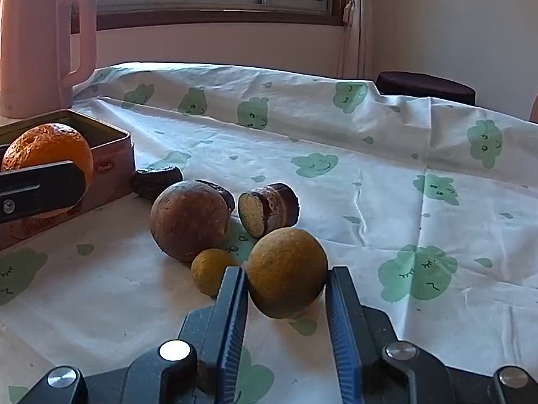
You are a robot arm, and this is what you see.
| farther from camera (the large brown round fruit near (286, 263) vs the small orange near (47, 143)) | The small orange |
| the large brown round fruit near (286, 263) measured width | 0.027 m |
